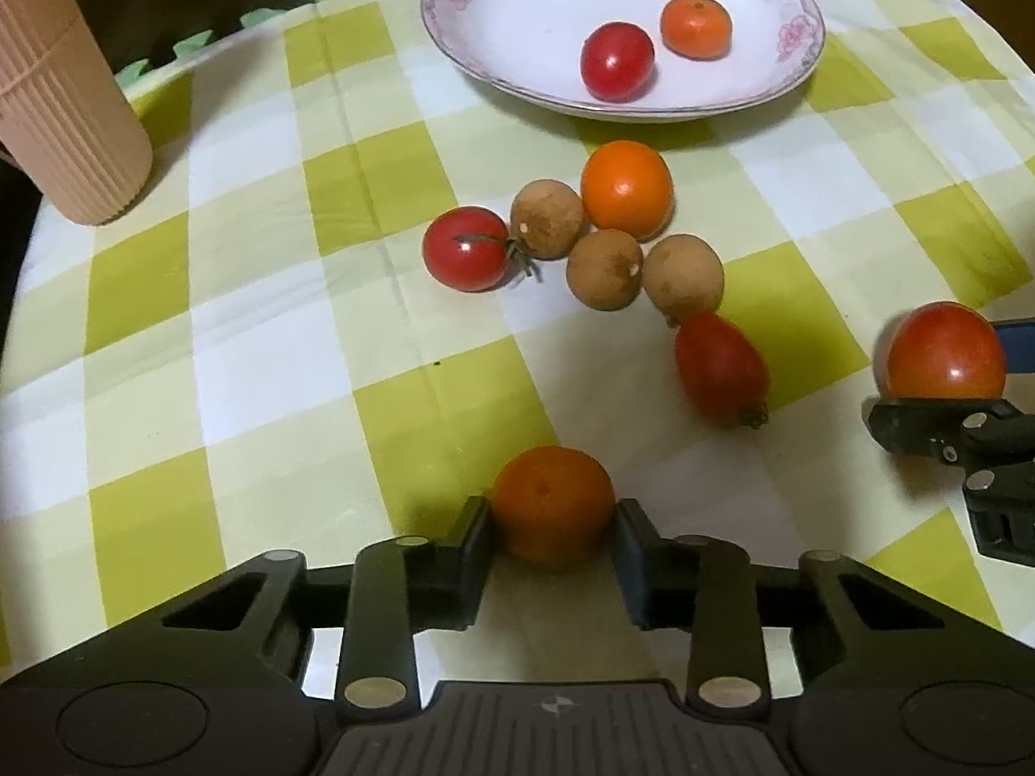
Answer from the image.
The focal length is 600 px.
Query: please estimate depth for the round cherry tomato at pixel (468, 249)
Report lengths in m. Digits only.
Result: 0.183
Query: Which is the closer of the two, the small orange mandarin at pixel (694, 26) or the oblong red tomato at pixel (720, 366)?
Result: oblong red tomato
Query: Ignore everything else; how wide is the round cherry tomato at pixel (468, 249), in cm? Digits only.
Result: 2.7
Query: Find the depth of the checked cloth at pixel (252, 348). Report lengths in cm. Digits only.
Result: 18.9
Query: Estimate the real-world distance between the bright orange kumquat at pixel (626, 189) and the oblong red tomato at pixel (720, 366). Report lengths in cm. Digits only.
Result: 6.7
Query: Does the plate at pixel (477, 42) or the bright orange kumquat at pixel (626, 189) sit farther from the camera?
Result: plate
